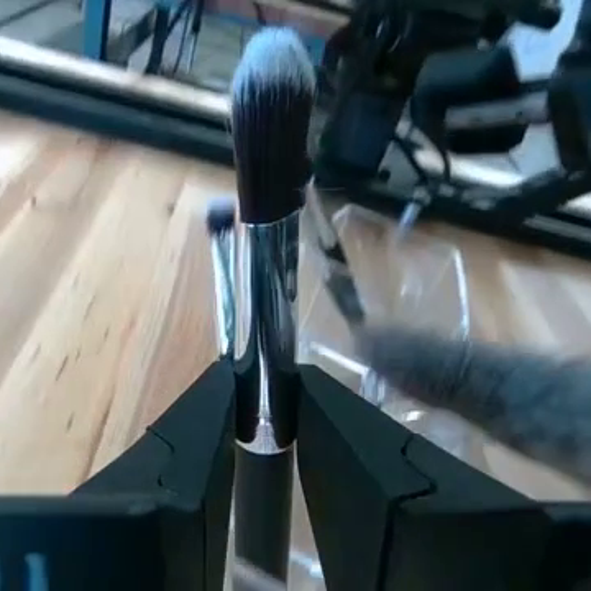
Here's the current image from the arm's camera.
<question>Would pulling the box at (427, 312) to the right bring it closer to the centre of the photo?</question>
<answer>No.</answer>
<question>If the robot collected items in top-down order as shown in the photo, which of the silver ferrule at (263, 417) or the makeup brush at (268, 247) would be collected earlier?</question>
<answer>The makeup brush.</answer>
